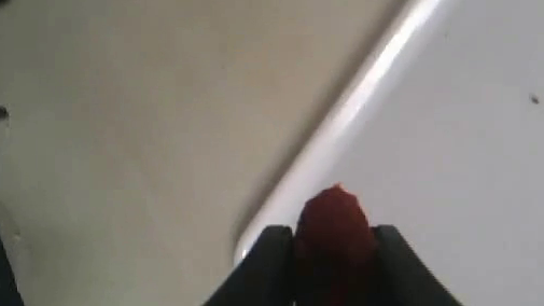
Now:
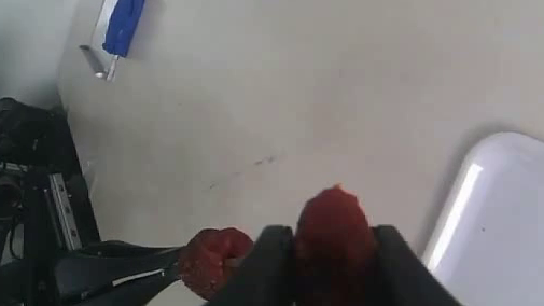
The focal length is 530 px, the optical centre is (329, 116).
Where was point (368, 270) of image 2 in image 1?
on the gripper
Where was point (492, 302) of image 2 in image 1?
[442, 106]
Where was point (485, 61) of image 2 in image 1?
out of view
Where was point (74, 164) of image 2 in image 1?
out of view
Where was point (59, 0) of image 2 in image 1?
out of view
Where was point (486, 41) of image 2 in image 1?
out of view
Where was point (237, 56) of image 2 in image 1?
out of view
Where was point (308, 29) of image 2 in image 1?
out of view
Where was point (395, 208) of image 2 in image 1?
out of view
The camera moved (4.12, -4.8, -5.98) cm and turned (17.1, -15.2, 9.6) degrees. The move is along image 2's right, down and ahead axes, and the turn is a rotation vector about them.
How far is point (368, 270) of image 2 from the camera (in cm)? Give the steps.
In image 1: it moves with the camera, so can't triangulate
Depth: about 10.0 cm
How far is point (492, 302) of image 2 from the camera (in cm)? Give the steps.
In image 1: (442, 106)
Lens distortion: small
With the camera's turn undone = (442, 106) rotated by (-17.1, 15.2, -9.6) degrees = (620, 241)
Disparity in x = 620 - 492 = 128 px
Pixels from centre = 620 - 329 = 291 px
Depth = (focal length * move right - pixels from centre * move ahead) / disparity = (530 * 4.12 - 291 * (-5.98)) / 128 = (2183.6 - (-1740.18)) / 128 = 3923.78 / 128 = 30.7 cm
